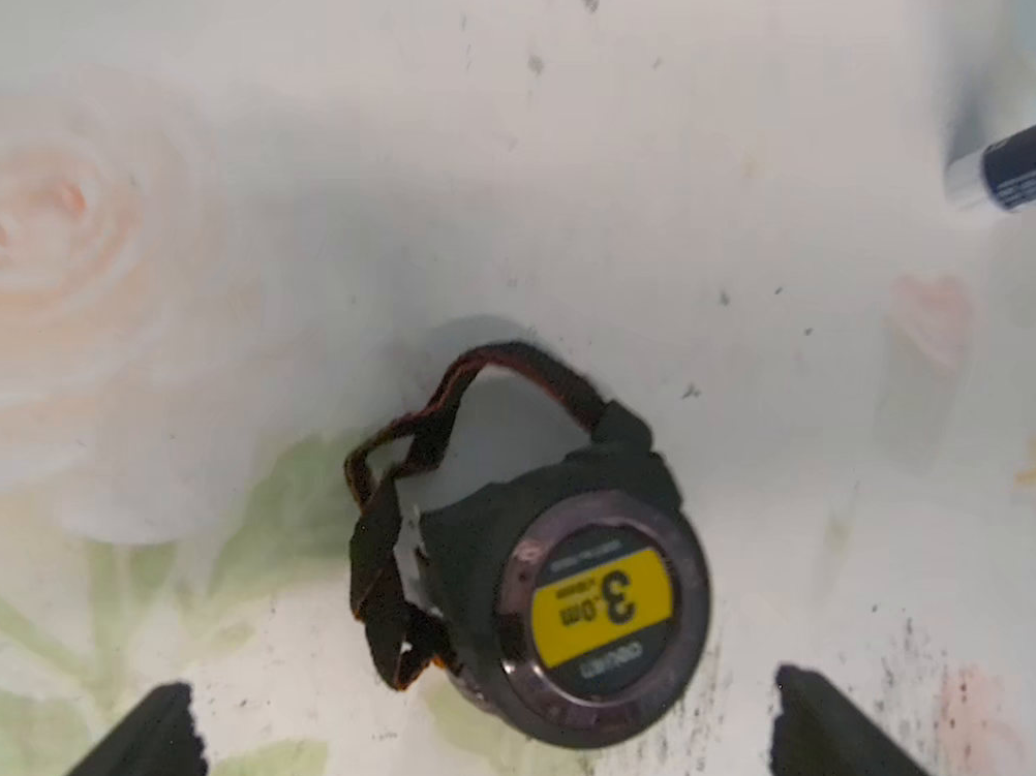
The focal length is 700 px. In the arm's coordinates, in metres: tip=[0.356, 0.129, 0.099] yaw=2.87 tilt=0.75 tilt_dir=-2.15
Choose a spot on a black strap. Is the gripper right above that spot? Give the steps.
Black strap: pixel (407, 632)
Going straight down, the gripper lands at: (399, 627)
Error right in the picture ≈ 0.003 m
Error up in the picture ≈ -0.002 m
Picture right, in the arm's axes = (cos(yaw), sin(yaw)) = (cos(2.87), sin(2.87)) = (-0.963, 0.268)
Picture up, in the arm's axes = (-sin(yaw), cos(yaw)) = (-0.268, -0.963)
Move = error right × picture right + error up × picture up = 0.003 × (-0.963, 0.268) + (-0.002) × (-0.268, -0.963) = (-0.002, 0.003) m
Goal = tip + move = (0.356, 0.129) + (-0.002, 0.003) = (0.354, 0.132) m
Distance to move = √((-0.002)² + 0.003²) = 0.004 m
Lined up (within 0.02 m)? 0.004 < 0.02, so yes
